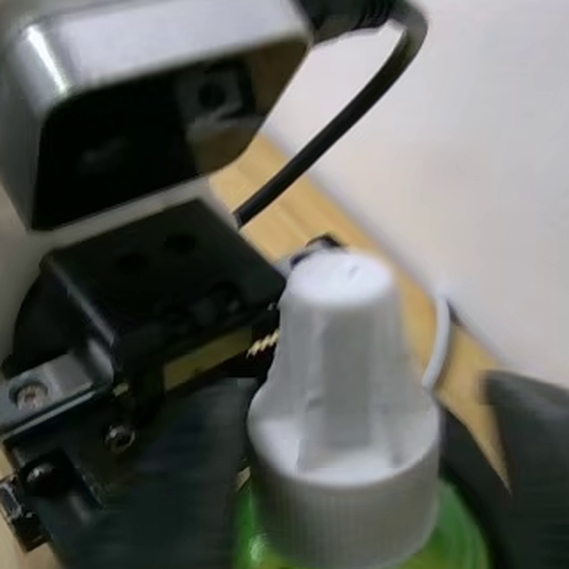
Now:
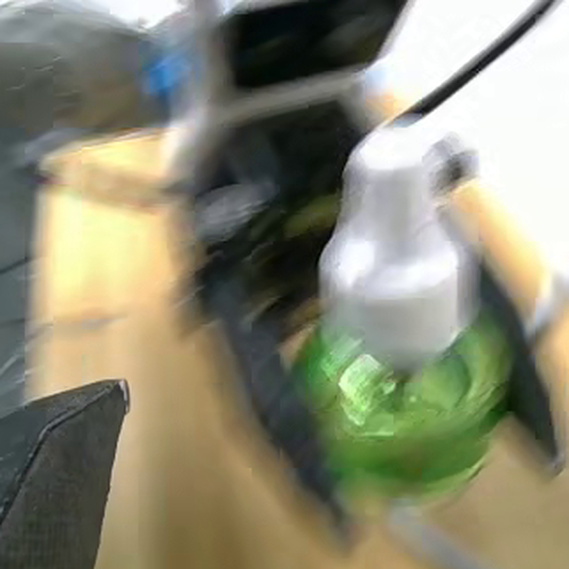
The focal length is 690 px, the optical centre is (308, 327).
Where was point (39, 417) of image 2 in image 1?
on the gripper
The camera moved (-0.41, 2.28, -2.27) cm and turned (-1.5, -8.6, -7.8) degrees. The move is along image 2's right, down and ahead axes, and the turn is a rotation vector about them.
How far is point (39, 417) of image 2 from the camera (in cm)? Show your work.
Match in image 1: it moves with the camera, so can't triangulate
Estimated depth ≈ 8.0 cm
